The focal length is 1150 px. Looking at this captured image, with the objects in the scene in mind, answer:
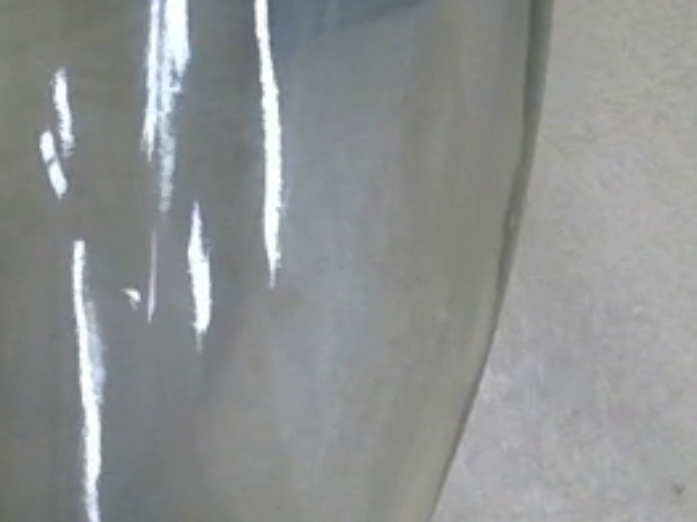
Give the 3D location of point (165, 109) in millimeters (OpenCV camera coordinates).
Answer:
(-26, -21, 161)

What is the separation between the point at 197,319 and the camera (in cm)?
15.9

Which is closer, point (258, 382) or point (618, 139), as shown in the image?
point (258, 382)

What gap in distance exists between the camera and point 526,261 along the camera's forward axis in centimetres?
17.8

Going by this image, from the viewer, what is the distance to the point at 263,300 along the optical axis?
16.4 centimetres

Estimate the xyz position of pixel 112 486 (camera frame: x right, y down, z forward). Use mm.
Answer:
(-32, 31, 153)

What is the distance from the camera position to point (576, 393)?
178mm

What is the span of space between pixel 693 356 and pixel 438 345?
0.129ft

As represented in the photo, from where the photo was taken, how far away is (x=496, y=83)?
18.2cm

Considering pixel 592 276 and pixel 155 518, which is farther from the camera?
pixel 592 276

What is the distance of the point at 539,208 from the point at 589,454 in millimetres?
37

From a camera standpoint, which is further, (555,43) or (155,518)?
(555,43)

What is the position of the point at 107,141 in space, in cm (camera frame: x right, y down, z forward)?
(-3.4, -1.7, 15.8)

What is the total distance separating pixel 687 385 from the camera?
0.603ft

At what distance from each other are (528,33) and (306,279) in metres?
0.052

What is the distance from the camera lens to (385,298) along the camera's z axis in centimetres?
17.2

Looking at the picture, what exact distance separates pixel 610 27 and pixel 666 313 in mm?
44

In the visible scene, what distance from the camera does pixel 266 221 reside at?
6.48 inches

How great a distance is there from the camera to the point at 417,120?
17.7 centimetres

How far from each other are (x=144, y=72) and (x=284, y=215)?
28mm
